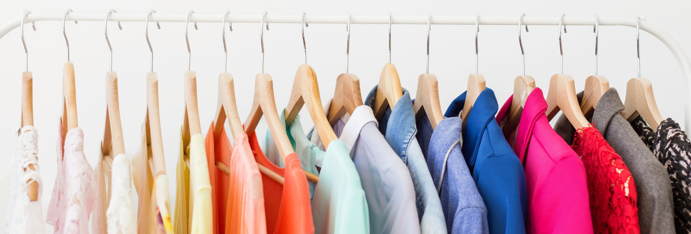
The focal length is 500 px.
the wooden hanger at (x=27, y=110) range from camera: 67.2 cm
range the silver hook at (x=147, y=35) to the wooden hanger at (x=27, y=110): 18.6 cm
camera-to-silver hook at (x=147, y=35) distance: 70.3 cm
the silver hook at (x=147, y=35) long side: 8.7 cm
